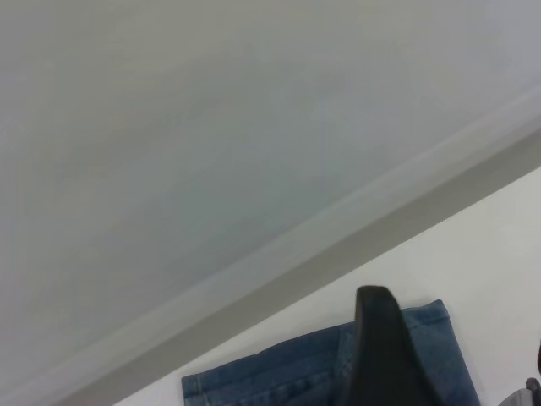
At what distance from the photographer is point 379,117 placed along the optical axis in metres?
0.647

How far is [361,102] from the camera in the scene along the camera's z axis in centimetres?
63.9

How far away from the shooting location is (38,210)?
589 millimetres

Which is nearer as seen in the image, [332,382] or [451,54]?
[332,382]

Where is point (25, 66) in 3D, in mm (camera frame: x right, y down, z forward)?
(-250, -142, 522)

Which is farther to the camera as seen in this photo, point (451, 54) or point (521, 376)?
point (451, 54)

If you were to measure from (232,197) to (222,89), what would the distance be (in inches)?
4.92

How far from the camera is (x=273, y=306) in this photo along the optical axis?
0.553 m

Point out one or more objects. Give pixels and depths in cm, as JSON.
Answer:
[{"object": "pants", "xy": [427, 338], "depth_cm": 51.4}]

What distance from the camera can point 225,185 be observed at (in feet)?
2.002

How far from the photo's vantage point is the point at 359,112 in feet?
2.102

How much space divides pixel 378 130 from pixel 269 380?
330 millimetres

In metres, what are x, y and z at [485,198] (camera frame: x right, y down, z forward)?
(0.231, -0.012, 0.575)

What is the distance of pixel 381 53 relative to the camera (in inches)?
25.15

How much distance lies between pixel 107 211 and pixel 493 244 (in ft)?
1.400

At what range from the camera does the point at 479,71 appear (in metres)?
0.661

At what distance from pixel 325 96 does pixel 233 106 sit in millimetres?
113
